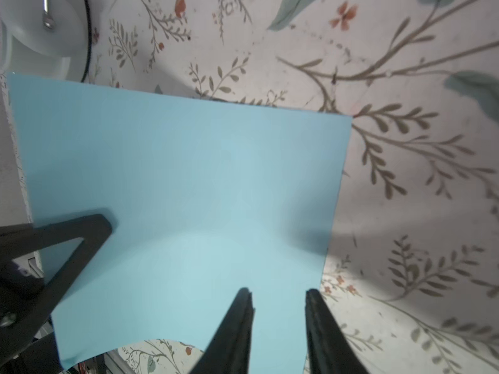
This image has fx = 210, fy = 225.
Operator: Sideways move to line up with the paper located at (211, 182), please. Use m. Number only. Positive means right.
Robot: -0.043
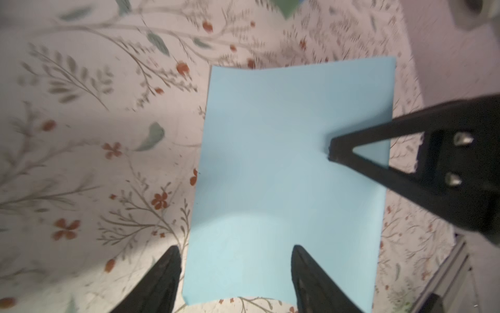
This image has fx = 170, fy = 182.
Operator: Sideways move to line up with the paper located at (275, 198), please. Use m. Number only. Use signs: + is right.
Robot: 0.040
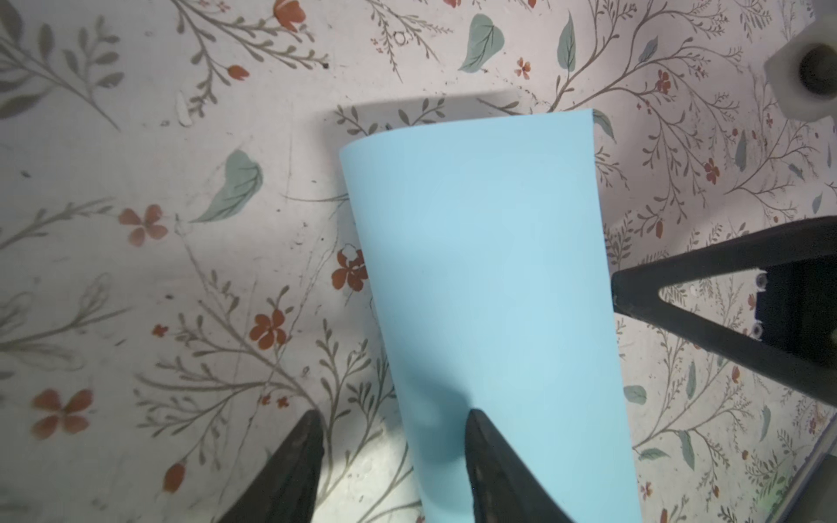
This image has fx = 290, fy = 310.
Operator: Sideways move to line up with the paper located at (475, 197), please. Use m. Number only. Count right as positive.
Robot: 0.029
